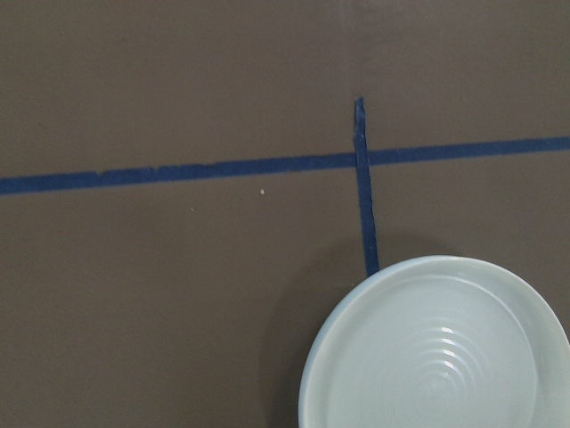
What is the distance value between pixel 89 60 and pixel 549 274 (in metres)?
0.36

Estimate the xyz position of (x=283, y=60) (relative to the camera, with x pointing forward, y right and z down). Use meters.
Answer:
(0.291, -0.001, -0.112)

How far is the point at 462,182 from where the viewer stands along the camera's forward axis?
308 mm

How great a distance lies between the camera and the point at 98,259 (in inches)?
10.68

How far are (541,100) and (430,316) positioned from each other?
0.614 ft

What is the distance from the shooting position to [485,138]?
0.31 m

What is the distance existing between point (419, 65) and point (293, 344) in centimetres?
21.9

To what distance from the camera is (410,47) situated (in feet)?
1.00

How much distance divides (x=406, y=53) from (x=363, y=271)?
16.1 centimetres

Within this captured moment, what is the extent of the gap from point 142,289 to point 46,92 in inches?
5.53

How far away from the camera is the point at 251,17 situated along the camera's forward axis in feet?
0.95

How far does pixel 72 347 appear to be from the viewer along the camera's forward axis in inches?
10.48

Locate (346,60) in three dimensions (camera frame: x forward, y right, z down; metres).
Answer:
(0.297, 0.044, -0.115)

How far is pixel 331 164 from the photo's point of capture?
0.963 feet

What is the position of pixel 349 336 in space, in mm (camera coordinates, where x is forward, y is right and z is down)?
(275, 43, 75)

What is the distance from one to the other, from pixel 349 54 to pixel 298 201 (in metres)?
0.11

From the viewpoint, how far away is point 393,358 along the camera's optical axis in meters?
0.28

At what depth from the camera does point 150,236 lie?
276 mm
